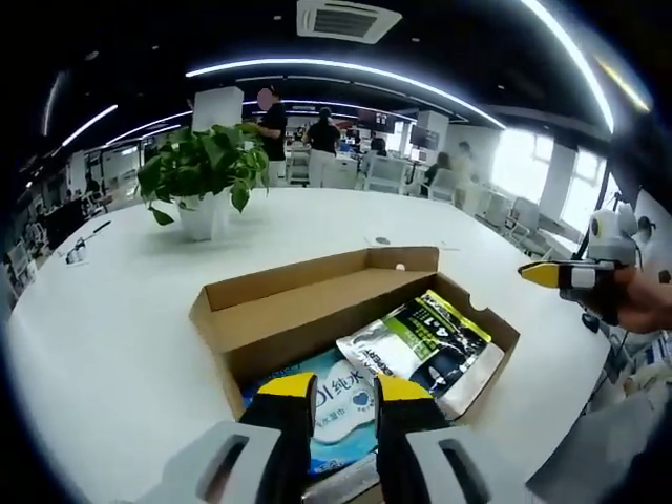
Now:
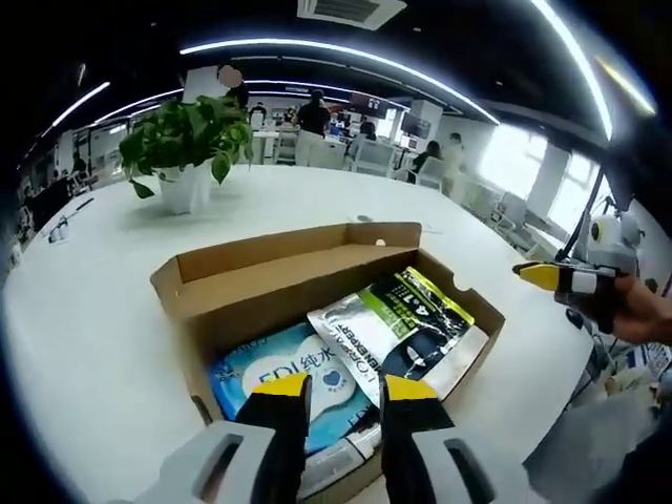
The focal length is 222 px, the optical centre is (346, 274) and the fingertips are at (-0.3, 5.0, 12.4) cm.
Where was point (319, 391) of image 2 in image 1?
[349, 410]
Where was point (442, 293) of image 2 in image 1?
[460, 314]
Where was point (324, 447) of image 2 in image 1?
[354, 461]
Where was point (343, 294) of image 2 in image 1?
[369, 320]
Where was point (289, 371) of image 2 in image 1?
[322, 394]
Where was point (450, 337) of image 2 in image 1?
[469, 356]
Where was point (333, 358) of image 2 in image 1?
[361, 381]
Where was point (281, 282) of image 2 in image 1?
[313, 314]
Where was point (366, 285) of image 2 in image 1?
[390, 310]
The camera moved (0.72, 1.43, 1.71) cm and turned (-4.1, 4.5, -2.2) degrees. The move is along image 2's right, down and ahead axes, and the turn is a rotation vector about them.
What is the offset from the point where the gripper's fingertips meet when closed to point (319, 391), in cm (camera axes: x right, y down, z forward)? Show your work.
Same point in image 1: (349, 410)
Lens distortion: too large to triangulate
Estimated depth ~ 17.1 cm
Right of the camera ~ -2.3 cm
Down from the camera ~ 10.0 cm
From the fingertips = (right, down, depth) - fingertips = (-2.3, 10.0, 17.1) - (-0.3, 5.0, 12.4) = (-2.0, 5.0, 4.7) cm
Between the fingers? no
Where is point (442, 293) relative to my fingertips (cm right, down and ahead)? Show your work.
Same point in image 1: (460, 314)
Lens distortion: too large to triangulate
Estimated depth ~ 26.2 cm
Right of the camera ~ 12.2 cm
Down from the camera ~ 2.4 cm
From the fingertips = (right, down, depth) - fingertips = (12.2, 2.4, 26.2) - (-0.3, 5.0, 12.4) = (12.5, -2.6, 13.8) cm
Between the fingers? no
